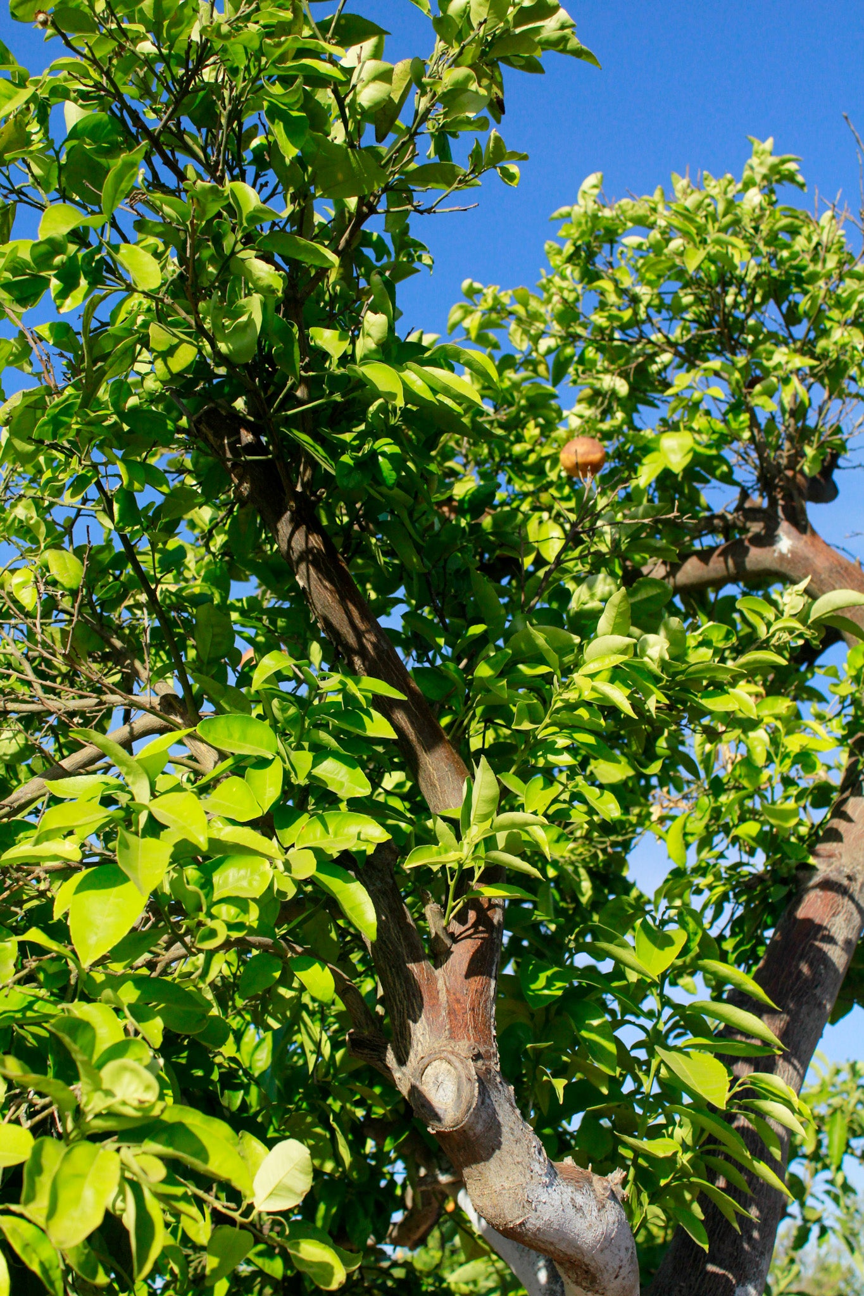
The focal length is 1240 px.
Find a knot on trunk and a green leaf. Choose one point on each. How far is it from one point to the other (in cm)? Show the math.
Knot on trunk: pixel (444, 1089), depth: about 100.3 cm
Green leaf: pixel (194, 1145), depth: about 72.7 cm
Difference in the image plane: about 16.3 cm
Depth difference = 100.3 - 72.7 = 27.6 cm
Straight-line distance = sqrt(difference in the image plane^2 + depth difference^2) = sqrt(16.3^2 + 27.6^2) = 32.1 cm
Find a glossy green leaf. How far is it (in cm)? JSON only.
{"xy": [102, 910], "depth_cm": 76.7}
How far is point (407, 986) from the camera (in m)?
1.069
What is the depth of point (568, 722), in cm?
110.5
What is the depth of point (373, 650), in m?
1.205
